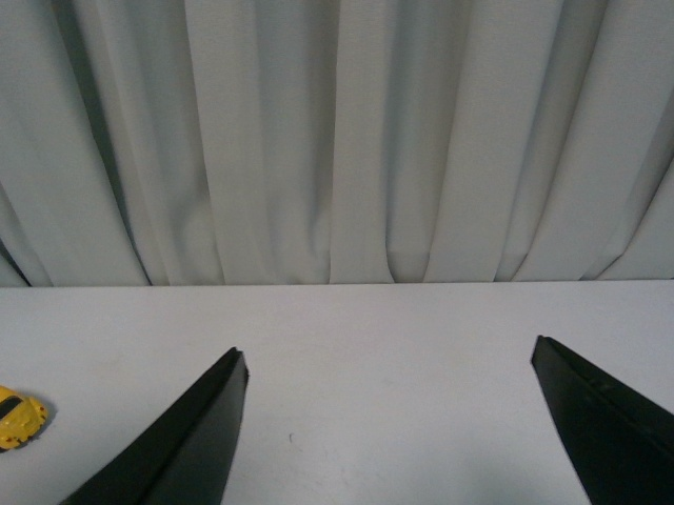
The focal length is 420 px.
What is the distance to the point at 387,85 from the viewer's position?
40.5cm

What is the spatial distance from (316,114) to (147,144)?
19.0 centimetres

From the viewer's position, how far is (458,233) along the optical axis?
1.723 ft

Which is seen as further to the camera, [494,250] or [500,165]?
[494,250]

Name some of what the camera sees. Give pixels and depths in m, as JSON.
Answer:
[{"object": "pale grey curtain", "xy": [348, 137], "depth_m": 0.436}, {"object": "yellow beetle toy", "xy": [17, 419], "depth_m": 0.365}, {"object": "white tabletop", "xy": [126, 331], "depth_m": 0.511}]

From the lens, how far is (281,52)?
0.41m

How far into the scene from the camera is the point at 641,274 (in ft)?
1.92

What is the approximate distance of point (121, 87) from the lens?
1.390 ft

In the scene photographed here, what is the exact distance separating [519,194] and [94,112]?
19.82 inches

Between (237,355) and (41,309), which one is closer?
(237,355)

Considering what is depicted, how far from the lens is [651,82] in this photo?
414 mm

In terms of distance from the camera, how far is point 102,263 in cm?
57.1

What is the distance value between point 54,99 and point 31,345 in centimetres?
28.4

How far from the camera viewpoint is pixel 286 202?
0.50m

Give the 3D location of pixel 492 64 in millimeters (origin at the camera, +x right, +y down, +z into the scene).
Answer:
(150, -187, 402)

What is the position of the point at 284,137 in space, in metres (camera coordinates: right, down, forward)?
(-0.057, -0.130, 0.453)

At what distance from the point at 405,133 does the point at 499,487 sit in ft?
1.15

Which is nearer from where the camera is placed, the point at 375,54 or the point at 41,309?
the point at 375,54
